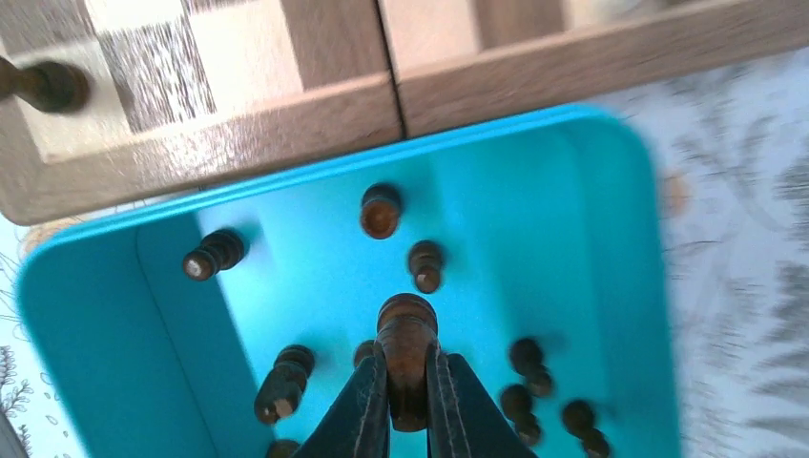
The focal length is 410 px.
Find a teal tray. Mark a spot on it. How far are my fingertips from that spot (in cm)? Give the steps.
Where the fingertips would meet: pixel (414, 378), depth ≈ 9.5 cm
Teal tray: pixel (527, 186), depth ≈ 16.5 cm
Forward = object depth − fingertip depth = 16.5 − 9.5 = 7.0 cm
Right of the fingertips ≈ 4.7 cm
Down from the fingertips ≈ -5.2 cm
Distance = √(forward² + right² + down²) = √(7.0² + 4.7² + (-5.2)²) = 9.9 cm
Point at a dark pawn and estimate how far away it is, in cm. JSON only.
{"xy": [215, 257], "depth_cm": 14.9}
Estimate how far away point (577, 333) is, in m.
0.18
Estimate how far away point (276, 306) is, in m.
0.17
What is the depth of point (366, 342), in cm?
17.9
